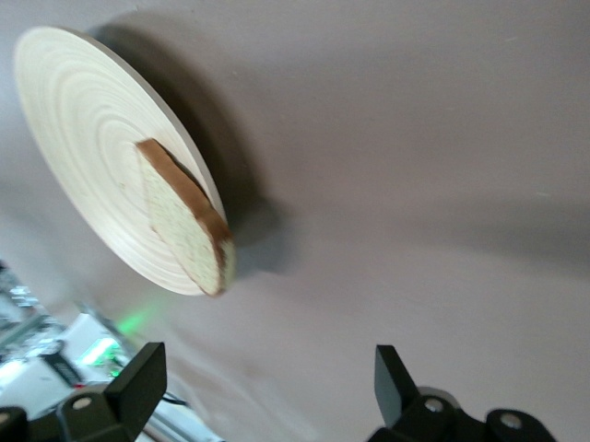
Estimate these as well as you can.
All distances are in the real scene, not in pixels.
- spatial distance pixel [436, 100] to pixel [331, 35]: 0.07 m.
- point-to-point distance pixel [543, 220]–pixel [25, 144]: 0.69 m.
- camera-nearest of pixel [436, 100] and pixel [552, 29]: Pixel [552, 29].
- measured depth of pixel [357, 33]: 0.20 m.
- depth order pixel [25, 144] vs pixel [331, 35] - farther: Pixel [25, 144].
- pixel [71, 273] observed depth: 0.86 m.
